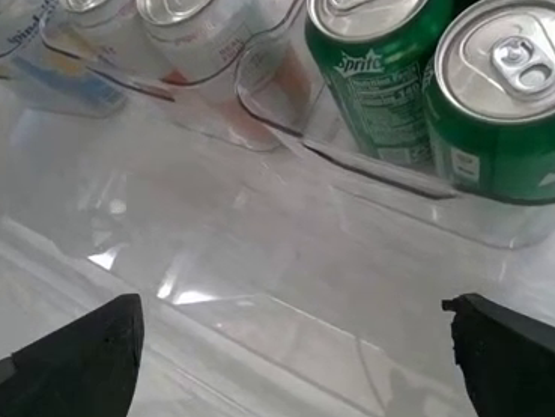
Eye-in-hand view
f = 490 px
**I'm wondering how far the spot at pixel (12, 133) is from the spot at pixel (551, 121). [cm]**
It comes to 46.6 centimeters.

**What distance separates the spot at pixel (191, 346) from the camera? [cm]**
33.0 centimeters, roughly.

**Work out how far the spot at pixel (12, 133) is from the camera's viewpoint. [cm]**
About 47.3 centimeters from the camera.

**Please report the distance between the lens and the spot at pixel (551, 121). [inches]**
Approximately 6.8 inches.

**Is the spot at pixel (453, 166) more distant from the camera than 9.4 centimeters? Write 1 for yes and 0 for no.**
1

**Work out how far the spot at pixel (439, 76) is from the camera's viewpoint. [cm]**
Depth: 18.8 centimeters.

